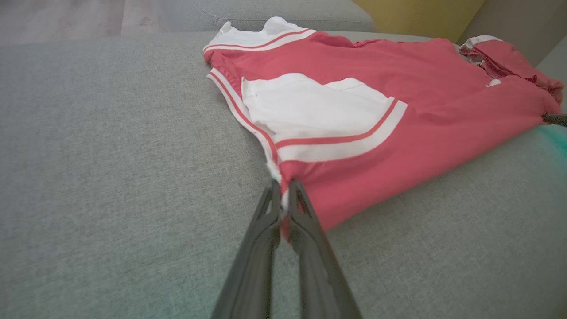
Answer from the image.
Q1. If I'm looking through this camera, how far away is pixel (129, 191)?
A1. Approx. 12.4 cm

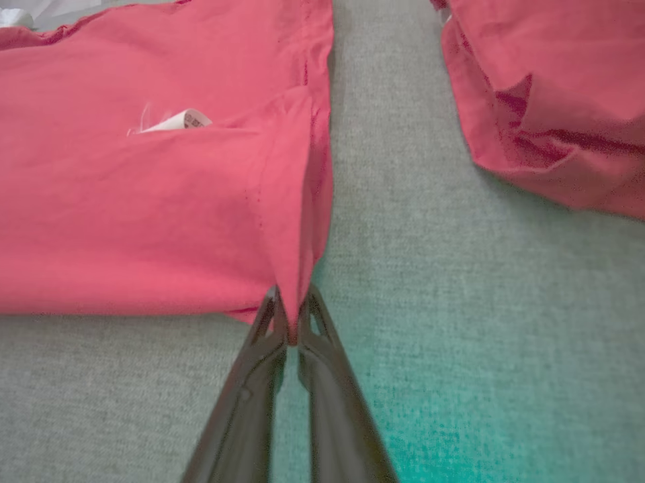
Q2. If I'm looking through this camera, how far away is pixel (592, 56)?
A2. Approx. 11.9 cm

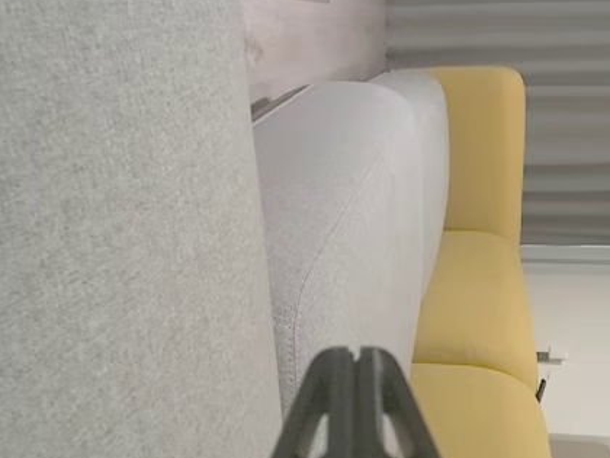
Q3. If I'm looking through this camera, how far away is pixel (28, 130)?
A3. Approx. 17.2 cm

